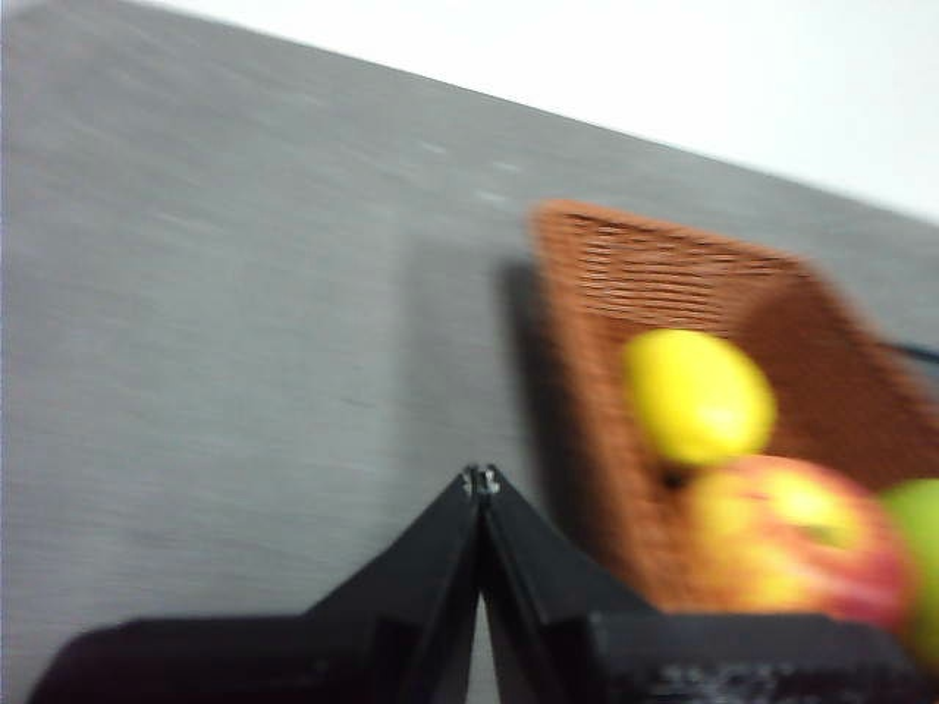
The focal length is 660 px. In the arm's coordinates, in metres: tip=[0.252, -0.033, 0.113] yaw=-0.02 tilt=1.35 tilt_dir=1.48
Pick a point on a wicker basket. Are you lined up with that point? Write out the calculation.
Wicker basket: pixel (627, 275)
Going straight down, the gripper lands: below the picture
Gap right in the picture: about 0.109 m
Gap up in the picture: about 0.259 m
Picture right, in the arm's axes = (cos(yaw), sin(yaw)) = (cos(-0.02), sin(-0.02)) = (1.000, -0.020)
Picture up, in the arm's axes = (-sin(yaw), cos(yaw)) = (0.020, 1.000)
Move = gap right * picture right + gap up * picture up = 0.109 * (1.000, -0.020) + 0.259 * (0.020, 1.000) = (0.114, 0.257) m
Target = tip + move = (0.252, -0.033) + (0.114, 0.257) = (0.366, 0.224) m
Distance to move = sqrt(0.114^2 + 0.257^2) = 0.281 m
Lined up (within 0.02 m)? 0.281 >= 0.02, so no
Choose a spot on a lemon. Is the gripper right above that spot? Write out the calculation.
Lemon: pixel (702, 399)
Going straight down, the gripper lands: below the picture
Gap right in the picture: about 0.103 m
Gap up in the picture: about 0.113 m
Picture right, in the arm's axes = (cos(yaw), sin(yaw)) = (cos(-0.02), sin(-0.02)) = (1.000, -0.020)
Picture up, in the arm's axes = (-sin(yaw), cos(yaw)) = (0.020, 1.000)
Move = gap right * picture right + gap up * picture up = 0.103 * (1.000, -0.020) + 0.113 * (0.020, 1.000) = (0.105, 0.111) m
Target = tip + move = (0.252, -0.033) + (0.105, 0.111) = (0.357, 0.078) m
Distance to move = sqrt(0.105^2 + 0.111^2) = 0.153 m
Lined up (within 0.02 m)? 0.153 >= 0.02, so no
